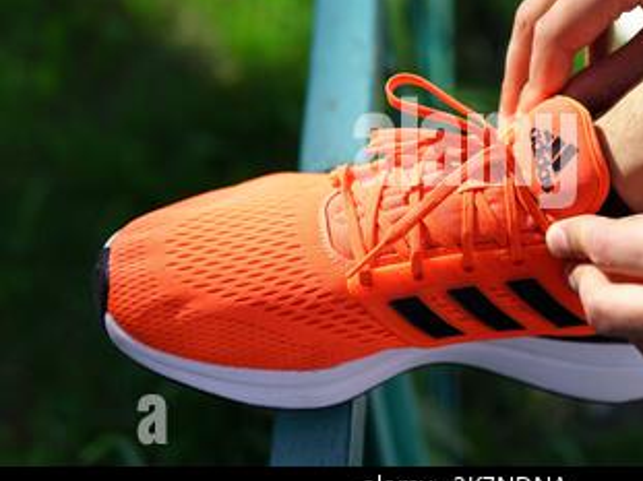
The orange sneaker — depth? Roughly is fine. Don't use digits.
Thirty-nine inches
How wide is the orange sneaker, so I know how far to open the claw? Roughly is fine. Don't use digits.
Five inches
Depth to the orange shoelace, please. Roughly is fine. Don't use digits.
Thirty-nine inches
